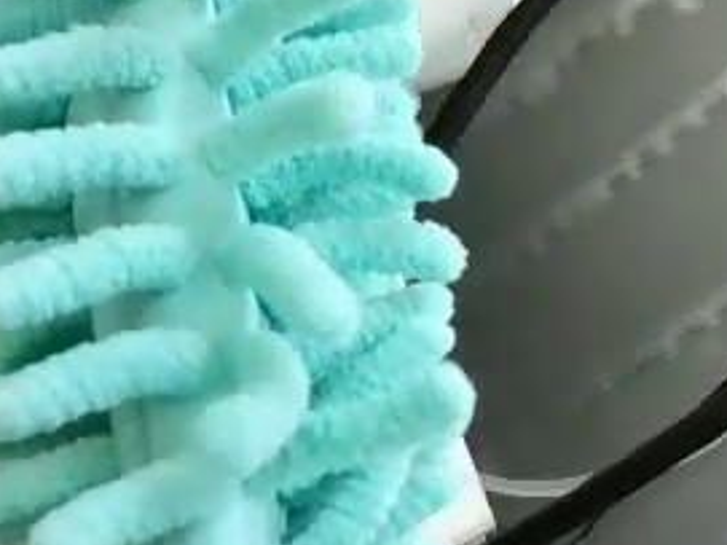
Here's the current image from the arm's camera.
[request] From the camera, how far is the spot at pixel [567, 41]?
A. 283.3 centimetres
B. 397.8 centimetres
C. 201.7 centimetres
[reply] A.
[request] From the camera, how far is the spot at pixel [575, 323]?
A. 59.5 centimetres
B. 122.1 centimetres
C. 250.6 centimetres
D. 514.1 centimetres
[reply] C.
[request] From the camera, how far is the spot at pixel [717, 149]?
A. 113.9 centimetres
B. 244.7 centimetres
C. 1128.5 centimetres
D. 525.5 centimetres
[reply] B.
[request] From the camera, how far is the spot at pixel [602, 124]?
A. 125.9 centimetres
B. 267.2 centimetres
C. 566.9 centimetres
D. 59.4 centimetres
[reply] B.
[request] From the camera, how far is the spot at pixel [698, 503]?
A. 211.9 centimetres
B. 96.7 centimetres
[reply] A.
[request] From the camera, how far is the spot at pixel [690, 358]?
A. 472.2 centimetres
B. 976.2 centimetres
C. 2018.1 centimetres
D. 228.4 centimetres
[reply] D.
